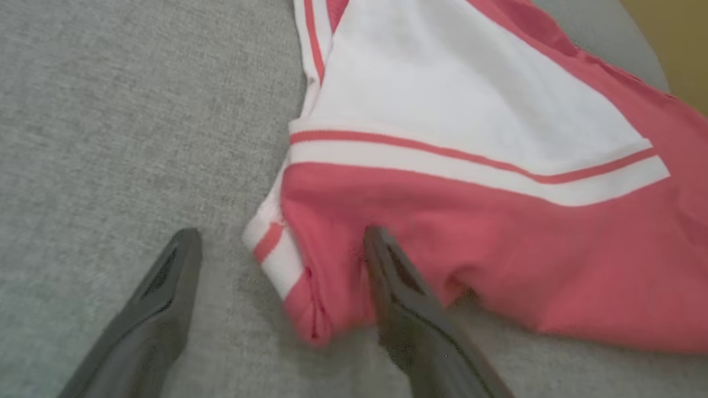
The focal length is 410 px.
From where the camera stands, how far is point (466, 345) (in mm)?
76

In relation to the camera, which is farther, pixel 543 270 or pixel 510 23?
pixel 510 23

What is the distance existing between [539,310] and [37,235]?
134 millimetres

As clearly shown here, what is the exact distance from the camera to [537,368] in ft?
0.430

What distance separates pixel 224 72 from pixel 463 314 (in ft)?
0.340

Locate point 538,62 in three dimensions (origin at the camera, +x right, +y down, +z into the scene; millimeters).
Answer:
(74, -55, 182)

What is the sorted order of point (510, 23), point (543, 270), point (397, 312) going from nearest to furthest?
point (397, 312) < point (543, 270) < point (510, 23)

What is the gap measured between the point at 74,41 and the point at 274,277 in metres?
0.088

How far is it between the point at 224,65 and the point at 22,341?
0.318 ft

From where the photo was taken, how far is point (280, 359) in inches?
3.63

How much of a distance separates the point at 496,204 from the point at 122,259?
0.095 meters

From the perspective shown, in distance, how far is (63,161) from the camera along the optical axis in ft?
0.285

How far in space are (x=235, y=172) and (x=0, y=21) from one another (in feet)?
0.250

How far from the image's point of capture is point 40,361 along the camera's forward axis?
6.8 centimetres

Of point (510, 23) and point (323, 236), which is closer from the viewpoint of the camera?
point (323, 236)

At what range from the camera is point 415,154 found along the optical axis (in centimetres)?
11.6

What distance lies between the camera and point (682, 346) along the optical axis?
6.21 inches

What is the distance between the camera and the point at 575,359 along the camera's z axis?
0.142 metres

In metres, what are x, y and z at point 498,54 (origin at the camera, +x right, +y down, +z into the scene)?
(0.054, -0.055, 0.168)

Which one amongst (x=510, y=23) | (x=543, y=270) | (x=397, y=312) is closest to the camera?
(x=397, y=312)

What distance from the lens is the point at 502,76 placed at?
16.7cm

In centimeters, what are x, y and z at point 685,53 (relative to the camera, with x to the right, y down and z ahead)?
(51.6, -22.9, 72.5)

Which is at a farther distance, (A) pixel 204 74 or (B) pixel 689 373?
(B) pixel 689 373
